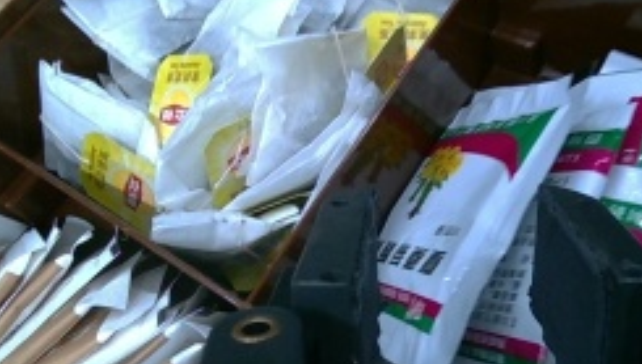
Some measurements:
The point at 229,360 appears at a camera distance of six centimetres.
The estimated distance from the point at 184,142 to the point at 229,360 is eleven centimetres.
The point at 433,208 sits fifteen centimetres from the camera.
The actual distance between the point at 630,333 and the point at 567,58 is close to fourteen centimetres.
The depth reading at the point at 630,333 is six centimetres.
